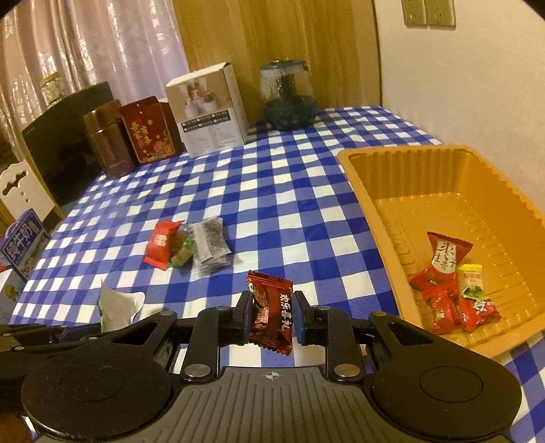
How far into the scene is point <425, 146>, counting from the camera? Point <425, 146> sits about 28.6 centimetres away.
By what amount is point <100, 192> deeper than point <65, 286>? Looks like 23.3 centimetres.
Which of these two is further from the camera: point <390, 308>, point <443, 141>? Point <443, 141>, it's more distant.
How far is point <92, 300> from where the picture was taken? Approximately 27.6 centimetres.
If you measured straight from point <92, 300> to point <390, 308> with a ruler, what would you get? ~35.8 centimetres
